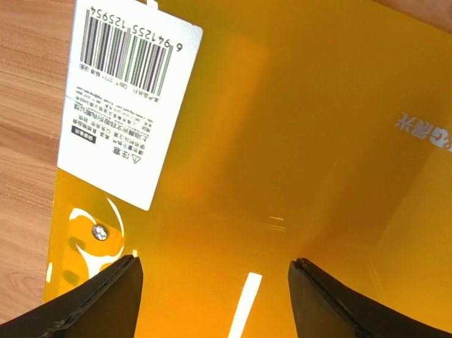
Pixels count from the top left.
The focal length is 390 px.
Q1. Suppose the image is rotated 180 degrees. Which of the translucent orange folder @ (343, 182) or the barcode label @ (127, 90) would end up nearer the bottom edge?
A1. the barcode label

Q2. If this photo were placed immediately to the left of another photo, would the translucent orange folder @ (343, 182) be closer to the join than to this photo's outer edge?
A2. yes

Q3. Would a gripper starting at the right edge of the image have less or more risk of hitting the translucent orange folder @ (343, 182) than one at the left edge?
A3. more

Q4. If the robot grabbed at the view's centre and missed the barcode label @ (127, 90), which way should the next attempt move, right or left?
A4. left

